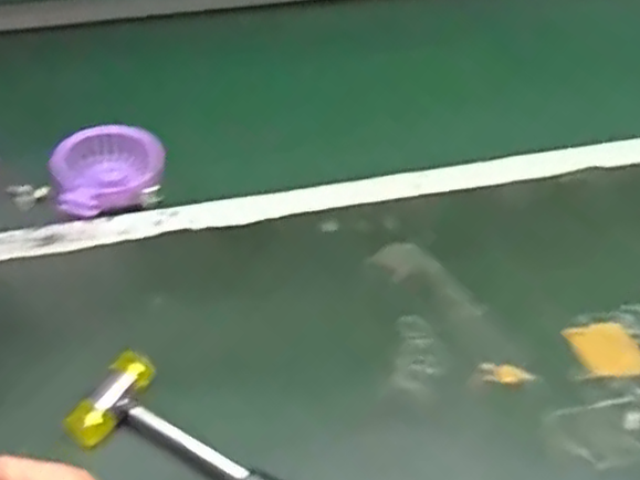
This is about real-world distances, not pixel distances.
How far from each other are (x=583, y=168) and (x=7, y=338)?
0.507 metres

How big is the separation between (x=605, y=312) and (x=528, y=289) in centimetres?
5.5

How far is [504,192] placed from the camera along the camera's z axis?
676 millimetres

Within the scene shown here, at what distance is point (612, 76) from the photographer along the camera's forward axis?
877 mm

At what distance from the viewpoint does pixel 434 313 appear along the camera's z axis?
57.9 cm

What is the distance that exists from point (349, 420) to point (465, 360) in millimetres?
100

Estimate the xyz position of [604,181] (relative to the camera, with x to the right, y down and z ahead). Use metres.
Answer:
(0.242, -0.053, 0.695)

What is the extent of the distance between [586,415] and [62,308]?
14.46 inches

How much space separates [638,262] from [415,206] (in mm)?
178

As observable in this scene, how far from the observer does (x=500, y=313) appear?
0.593m

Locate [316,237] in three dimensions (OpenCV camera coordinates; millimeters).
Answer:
(-6, -3, 610)

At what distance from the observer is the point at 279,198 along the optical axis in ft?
2.123

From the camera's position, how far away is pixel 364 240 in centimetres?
61.4

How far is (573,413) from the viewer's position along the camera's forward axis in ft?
1.751

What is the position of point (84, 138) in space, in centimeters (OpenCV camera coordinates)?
(-21.3, -9.1, 65.4)

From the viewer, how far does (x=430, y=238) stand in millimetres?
631

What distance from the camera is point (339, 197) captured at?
65.0 cm

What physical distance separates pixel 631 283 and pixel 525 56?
14.03 inches
